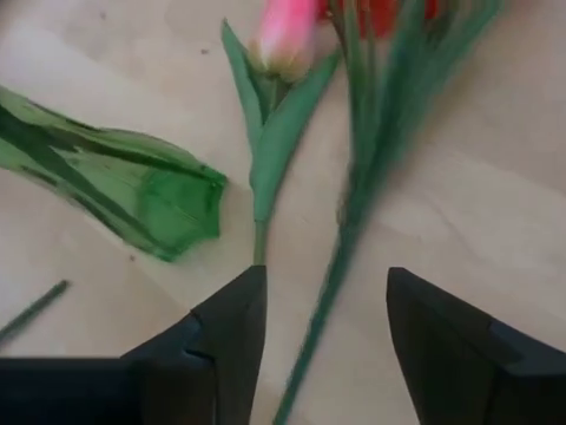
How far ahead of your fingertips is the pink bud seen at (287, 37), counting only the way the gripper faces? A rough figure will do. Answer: 11cm
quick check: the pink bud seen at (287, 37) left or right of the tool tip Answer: left
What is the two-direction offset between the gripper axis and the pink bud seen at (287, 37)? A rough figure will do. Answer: 1cm left / 7cm up
